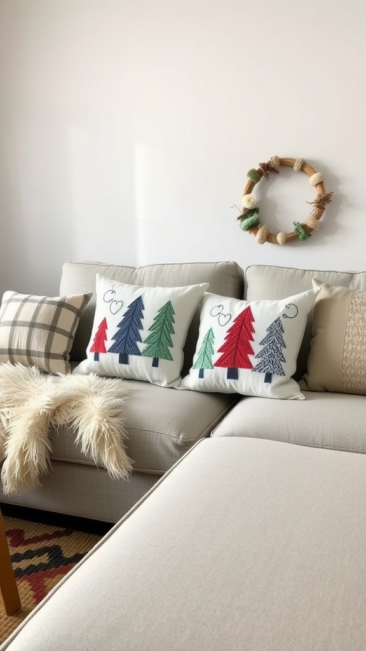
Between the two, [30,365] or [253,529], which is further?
[30,365]

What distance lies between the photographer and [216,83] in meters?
2.43

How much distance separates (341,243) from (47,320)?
126 cm

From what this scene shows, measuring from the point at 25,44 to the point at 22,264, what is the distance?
3.61ft

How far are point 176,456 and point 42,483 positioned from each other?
0.46 meters

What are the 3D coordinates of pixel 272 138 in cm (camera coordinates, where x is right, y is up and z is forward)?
(39, 82, 238)

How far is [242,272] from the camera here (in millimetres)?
2211

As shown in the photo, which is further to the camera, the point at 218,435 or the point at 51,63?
the point at 51,63

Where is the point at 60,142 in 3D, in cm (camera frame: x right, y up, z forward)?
(-62, 93, 277)

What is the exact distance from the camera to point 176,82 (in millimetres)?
2498

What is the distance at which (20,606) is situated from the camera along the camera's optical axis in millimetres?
1395

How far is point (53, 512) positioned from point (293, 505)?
1.00 meters

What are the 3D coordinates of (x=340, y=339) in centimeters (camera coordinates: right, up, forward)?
(52, -4, 180)

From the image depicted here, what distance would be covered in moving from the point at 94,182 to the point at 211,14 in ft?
3.02

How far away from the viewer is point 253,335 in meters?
1.79

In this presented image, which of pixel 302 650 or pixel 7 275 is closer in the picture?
pixel 302 650

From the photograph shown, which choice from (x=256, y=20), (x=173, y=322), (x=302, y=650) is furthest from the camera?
(x=256, y=20)

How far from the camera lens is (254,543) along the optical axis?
928 millimetres

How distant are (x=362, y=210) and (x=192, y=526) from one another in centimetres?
171

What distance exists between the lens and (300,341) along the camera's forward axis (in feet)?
6.04

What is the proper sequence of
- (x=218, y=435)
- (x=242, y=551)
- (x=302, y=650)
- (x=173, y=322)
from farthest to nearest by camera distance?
(x=173, y=322), (x=218, y=435), (x=242, y=551), (x=302, y=650)

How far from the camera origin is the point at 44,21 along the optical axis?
8.79 feet

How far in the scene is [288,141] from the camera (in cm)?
236
